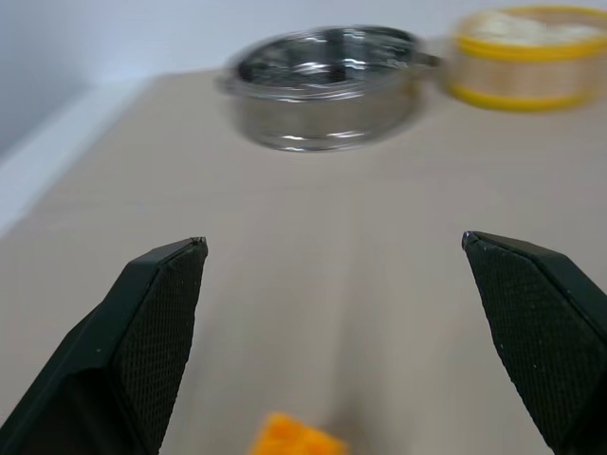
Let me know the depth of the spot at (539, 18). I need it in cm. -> 41.8
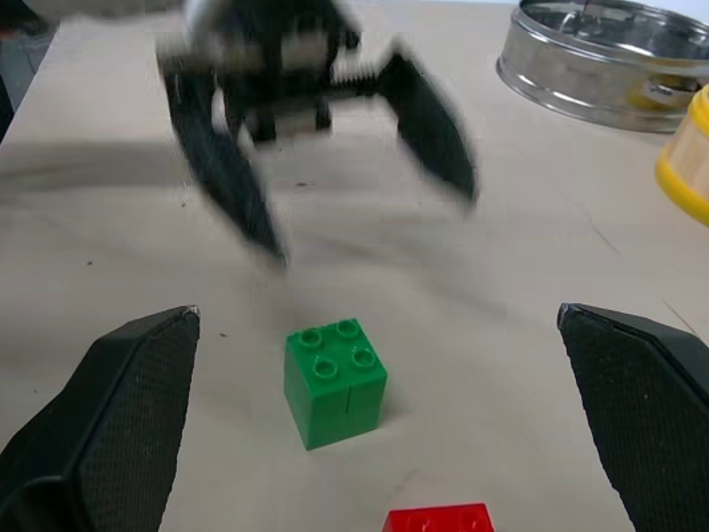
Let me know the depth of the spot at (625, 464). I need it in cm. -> 8.2
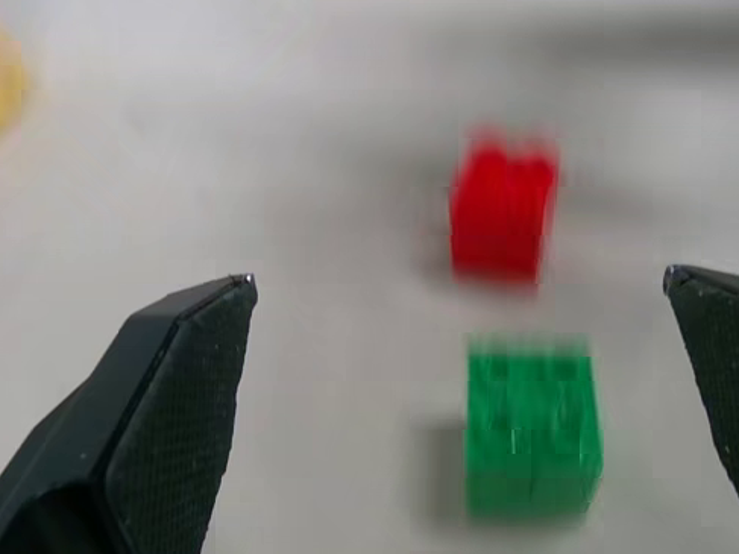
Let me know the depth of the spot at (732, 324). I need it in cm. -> 8.0
